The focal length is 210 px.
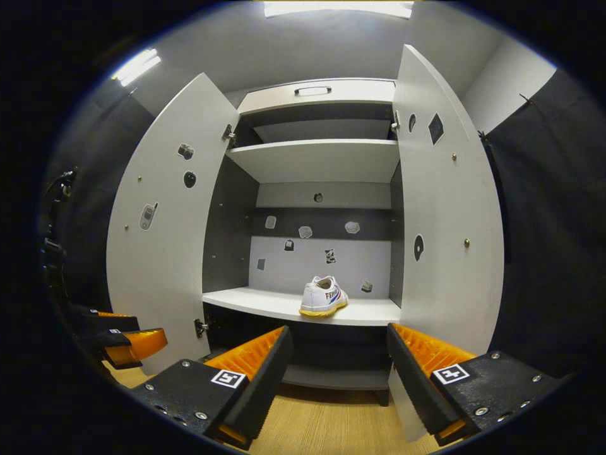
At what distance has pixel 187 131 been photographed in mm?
359

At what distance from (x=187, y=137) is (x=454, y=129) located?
0.50 meters

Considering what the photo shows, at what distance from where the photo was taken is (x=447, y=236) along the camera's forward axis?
0.18m

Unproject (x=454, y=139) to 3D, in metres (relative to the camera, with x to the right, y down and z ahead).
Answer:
(0.153, -0.108, 0.148)

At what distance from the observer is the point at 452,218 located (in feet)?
0.54

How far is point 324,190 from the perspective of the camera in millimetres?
704

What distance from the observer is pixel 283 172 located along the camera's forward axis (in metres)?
0.67

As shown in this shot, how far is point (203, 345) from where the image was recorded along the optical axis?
1.265ft

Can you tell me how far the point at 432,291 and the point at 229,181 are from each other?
0.60 meters

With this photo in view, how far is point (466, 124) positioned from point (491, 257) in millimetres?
147

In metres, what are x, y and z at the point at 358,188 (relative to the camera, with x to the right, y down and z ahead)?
(0.191, -0.159, 0.676)

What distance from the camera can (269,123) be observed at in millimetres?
623

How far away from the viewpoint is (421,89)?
8.13 inches

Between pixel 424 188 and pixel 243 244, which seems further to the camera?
pixel 243 244

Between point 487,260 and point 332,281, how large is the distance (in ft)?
1.16

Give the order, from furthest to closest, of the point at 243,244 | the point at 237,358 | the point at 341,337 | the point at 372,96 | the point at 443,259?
the point at 243,244, the point at 341,337, the point at 372,96, the point at 443,259, the point at 237,358

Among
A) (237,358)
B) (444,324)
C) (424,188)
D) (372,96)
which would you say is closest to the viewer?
(237,358)

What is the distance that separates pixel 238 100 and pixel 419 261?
0.79 m

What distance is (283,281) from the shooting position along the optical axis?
0.67m

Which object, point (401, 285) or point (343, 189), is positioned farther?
point (343, 189)

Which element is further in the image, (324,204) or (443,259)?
(324,204)

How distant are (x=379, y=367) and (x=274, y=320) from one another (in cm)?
39.2

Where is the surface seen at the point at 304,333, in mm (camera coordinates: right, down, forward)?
(-8, 402, 593)
